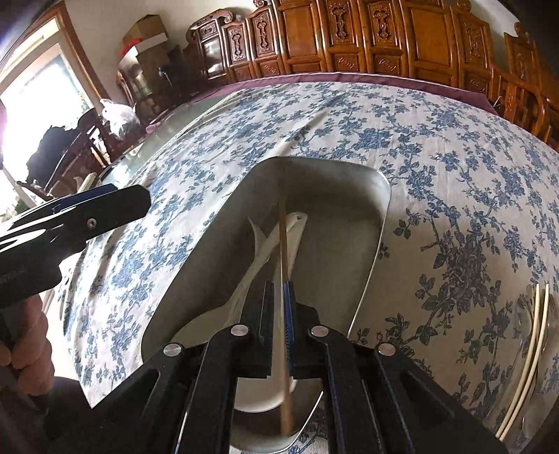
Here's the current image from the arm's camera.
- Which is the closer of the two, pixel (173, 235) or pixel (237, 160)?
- Checking pixel (173, 235) against pixel (237, 160), the one with less depth is pixel (173, 235).
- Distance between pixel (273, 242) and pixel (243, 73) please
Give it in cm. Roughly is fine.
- In the real scene, pixel (273, 242) and pixel (243, 73) are separated by 147cm, point to point.
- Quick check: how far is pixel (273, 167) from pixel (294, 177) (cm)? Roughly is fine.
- The direct distance between pixel (273, 167) and pixel (294, 177) works out to 2cm.
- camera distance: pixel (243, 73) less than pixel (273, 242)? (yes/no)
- No.
